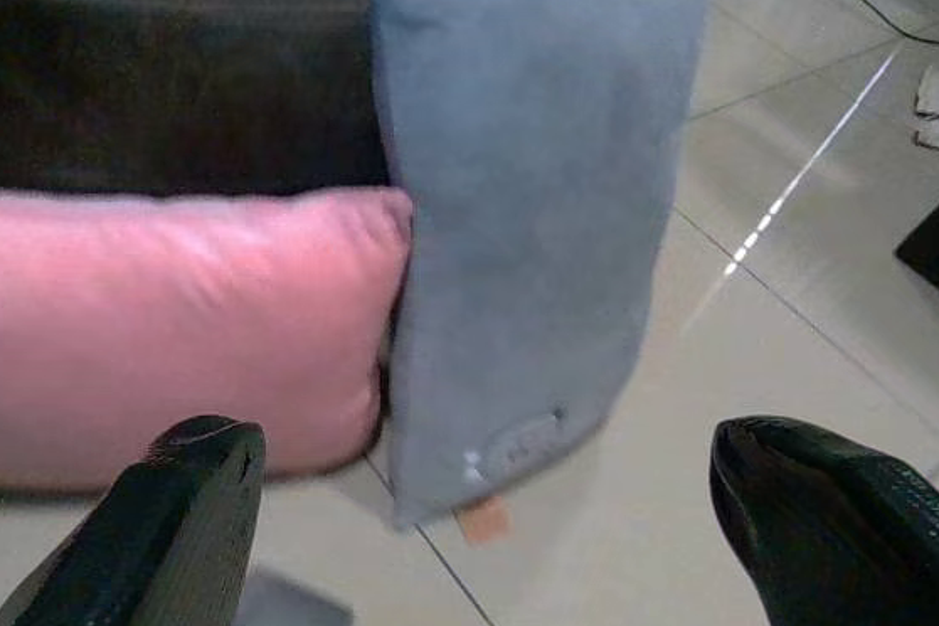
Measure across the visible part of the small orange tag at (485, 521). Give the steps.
True size ≈ 4.4 cm
Edge pixels: (461, 532), (506, 513)
Size in pixels = sqrt((506 - 461)^2 + (532 - 513)^2) = 49 px
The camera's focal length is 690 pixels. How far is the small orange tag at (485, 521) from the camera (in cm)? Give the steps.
Depth = focal length * true size / size in pixels = 690 * 4.4 / 49 = 62.0 cm
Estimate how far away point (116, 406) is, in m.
0.453
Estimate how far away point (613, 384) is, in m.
0.568
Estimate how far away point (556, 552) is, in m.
0.599
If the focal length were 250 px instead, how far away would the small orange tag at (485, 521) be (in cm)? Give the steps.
Depth = focal length * true size / size in pixels = 250 * 4.4 / 49 = 22.4 cm
